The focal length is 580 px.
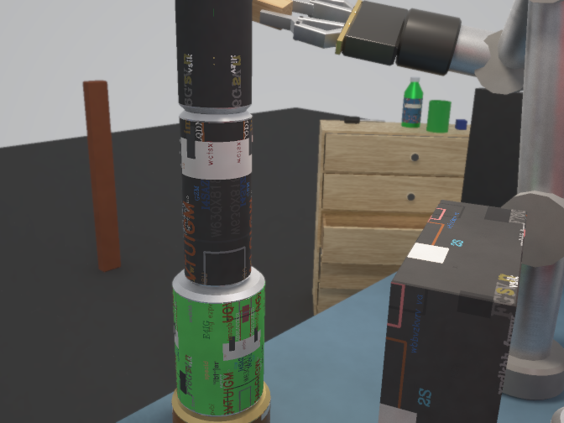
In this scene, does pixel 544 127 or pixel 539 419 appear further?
pixel 539 419

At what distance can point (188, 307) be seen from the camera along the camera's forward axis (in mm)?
439

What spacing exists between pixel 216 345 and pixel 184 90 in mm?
192

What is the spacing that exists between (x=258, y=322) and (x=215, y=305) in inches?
1.79

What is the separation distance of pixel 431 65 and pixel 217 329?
392mm

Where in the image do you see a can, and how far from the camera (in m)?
[216, 197], 0.416 m

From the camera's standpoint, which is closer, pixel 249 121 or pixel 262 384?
pixel 249 121

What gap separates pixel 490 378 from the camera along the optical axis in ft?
0.977

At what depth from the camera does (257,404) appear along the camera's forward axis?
1.594 ft

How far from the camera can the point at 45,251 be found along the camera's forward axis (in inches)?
96.25

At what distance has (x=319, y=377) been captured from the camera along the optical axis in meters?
0.583

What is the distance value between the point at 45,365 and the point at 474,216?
5.109 feet

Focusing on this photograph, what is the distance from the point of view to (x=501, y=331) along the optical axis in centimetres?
28.8

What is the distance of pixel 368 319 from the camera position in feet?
2.286

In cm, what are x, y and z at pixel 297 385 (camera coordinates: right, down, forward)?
(1.5, 17.2, 56.9)

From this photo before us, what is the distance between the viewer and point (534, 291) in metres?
0.534

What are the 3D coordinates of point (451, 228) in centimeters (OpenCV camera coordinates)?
(11.4, 1.2, 38.3)

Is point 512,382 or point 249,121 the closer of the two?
point 249,121
